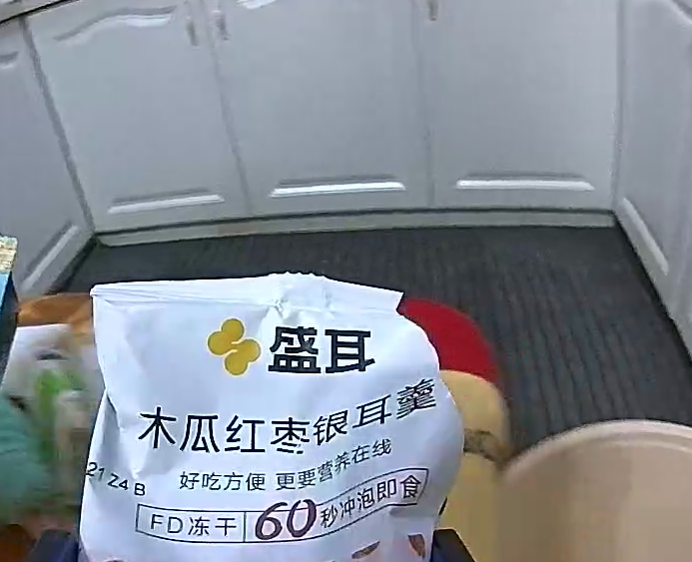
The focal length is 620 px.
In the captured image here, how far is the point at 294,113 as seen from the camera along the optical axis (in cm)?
141.7

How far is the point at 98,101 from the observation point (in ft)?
4.641

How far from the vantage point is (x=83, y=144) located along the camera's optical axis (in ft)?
4.868

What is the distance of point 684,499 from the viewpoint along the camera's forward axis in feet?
1.197

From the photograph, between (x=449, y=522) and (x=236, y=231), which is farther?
(x=236, y=231)

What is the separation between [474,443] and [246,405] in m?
0.198

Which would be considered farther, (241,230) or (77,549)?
(241,230)

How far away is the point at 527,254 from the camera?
141.4 centimetres

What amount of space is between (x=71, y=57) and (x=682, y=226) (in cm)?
139.3

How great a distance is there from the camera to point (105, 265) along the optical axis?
5.102 ft

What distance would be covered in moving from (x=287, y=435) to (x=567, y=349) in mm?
1102

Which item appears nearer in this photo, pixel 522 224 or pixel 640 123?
pixel 640 123

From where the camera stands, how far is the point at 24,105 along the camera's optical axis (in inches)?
51.50

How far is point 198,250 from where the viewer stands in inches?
61.98

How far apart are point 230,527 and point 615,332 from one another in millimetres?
1185

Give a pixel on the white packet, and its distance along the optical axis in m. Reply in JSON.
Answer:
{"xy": [264, 456], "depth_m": 0.110}

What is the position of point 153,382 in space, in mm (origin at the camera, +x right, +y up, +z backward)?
(-39, -20, -119)

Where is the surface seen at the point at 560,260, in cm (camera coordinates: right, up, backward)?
(50.4, 6.2, -138.6)
